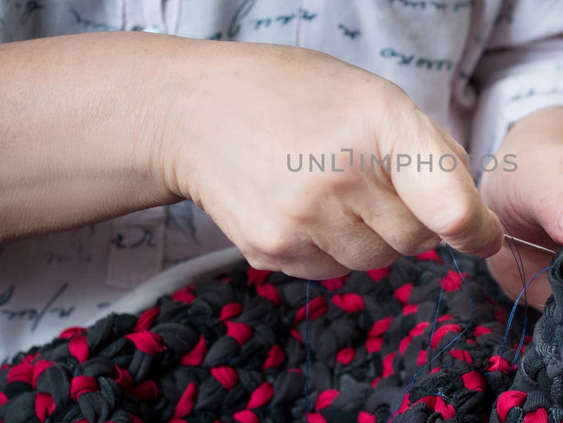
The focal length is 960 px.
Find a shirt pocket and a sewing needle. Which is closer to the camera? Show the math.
Shirt pocket: pixel (396, 5), depth ≈ 43.7 cm
Sewing needle: pixel (528, 243), depth ≈ 36.5 cm
Comparison: 36.5 < 43.7
Closer: sewing needle
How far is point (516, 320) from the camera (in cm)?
37.4
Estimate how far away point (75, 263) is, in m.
0.41
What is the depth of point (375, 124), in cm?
28.8
